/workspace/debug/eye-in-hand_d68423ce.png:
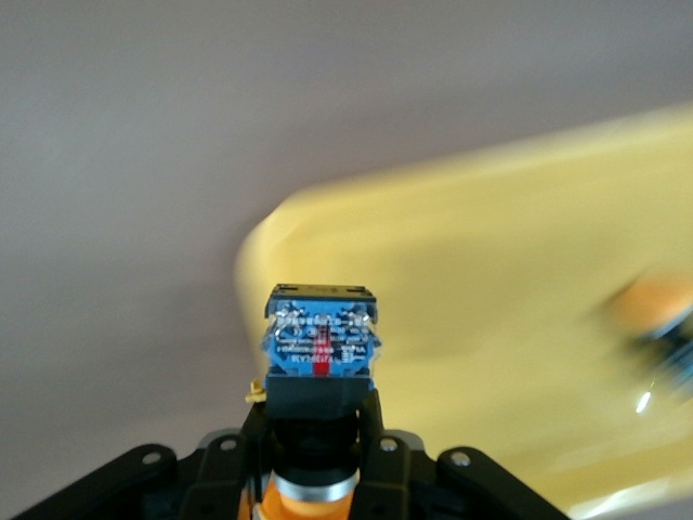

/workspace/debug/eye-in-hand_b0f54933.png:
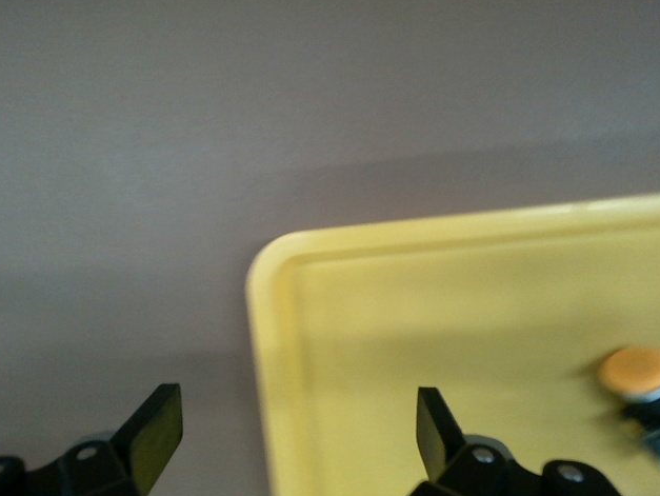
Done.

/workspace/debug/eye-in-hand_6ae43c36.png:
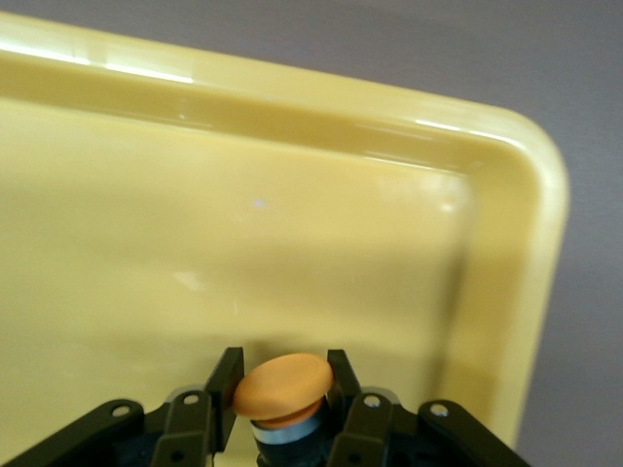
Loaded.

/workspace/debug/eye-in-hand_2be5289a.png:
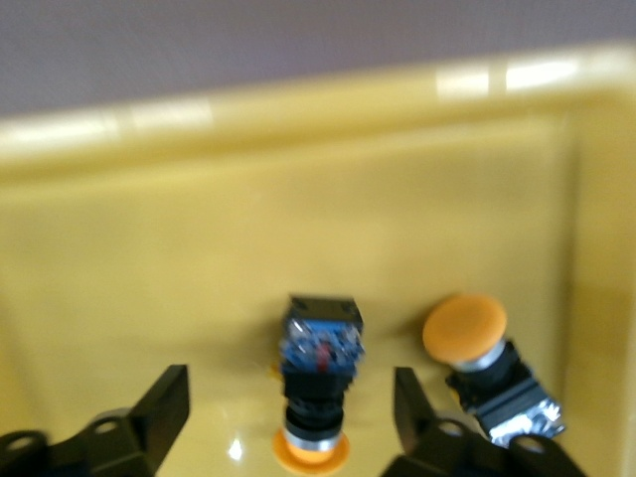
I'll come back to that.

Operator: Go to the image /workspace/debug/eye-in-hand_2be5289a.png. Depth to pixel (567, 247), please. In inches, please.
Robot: 7.4 inches
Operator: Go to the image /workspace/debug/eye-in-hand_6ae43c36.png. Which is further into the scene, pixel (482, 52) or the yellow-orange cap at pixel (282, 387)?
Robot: pixel (482, 52)
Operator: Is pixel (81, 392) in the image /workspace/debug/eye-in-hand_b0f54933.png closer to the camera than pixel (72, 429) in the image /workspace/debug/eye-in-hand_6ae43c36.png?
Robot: no
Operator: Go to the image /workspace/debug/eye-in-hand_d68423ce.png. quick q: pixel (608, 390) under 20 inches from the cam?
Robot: yes
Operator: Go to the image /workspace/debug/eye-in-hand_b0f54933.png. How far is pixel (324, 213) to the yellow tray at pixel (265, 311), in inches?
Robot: 3.0 inches
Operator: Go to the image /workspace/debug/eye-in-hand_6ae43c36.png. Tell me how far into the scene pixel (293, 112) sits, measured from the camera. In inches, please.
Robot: 5.6 inches
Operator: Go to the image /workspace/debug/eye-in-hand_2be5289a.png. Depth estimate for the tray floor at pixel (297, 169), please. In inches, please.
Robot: 6.8 inches
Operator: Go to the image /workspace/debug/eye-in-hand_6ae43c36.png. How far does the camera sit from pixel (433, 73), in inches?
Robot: 6.5 inches
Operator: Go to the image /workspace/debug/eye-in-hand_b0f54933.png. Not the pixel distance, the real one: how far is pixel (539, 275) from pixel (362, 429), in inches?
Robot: 6.4 inches
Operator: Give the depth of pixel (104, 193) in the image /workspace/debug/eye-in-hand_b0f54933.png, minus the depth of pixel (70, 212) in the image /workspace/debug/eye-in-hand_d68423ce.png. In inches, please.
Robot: 1.9 inches
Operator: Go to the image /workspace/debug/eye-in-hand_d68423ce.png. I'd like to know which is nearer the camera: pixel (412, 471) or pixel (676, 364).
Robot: pixel (412, 471)
